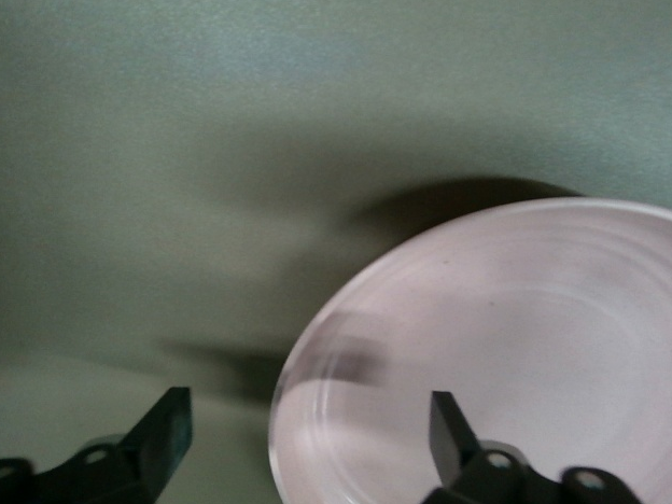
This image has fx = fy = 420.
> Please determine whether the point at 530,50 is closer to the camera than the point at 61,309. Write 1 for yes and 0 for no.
1
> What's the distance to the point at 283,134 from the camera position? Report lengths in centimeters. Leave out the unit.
14.2
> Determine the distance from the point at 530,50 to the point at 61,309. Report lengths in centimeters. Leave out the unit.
19.6
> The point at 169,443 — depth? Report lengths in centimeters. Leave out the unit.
13.4
